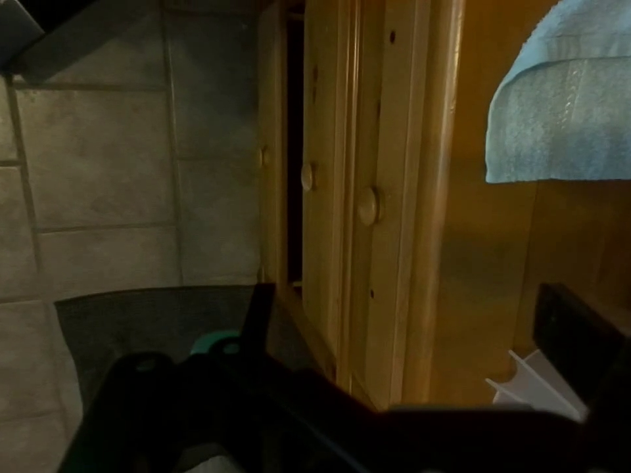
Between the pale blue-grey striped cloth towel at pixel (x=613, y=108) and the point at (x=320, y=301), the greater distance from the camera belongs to the point at (x=320, y=301).
